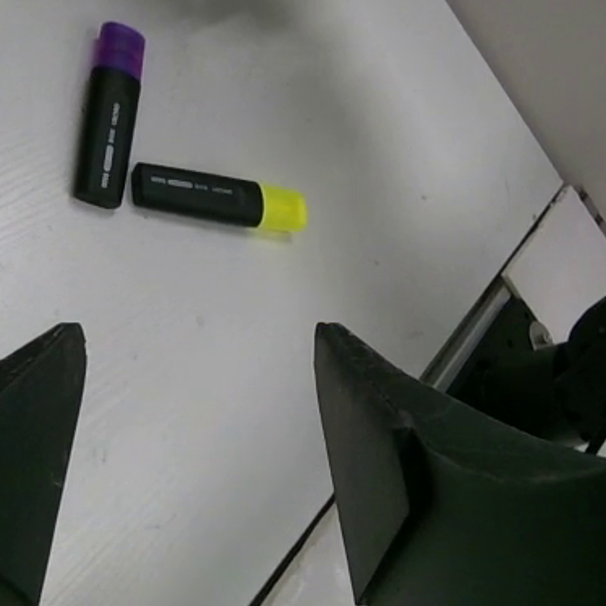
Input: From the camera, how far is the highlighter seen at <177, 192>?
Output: Around 33 cm
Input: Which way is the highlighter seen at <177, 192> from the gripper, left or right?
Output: Left
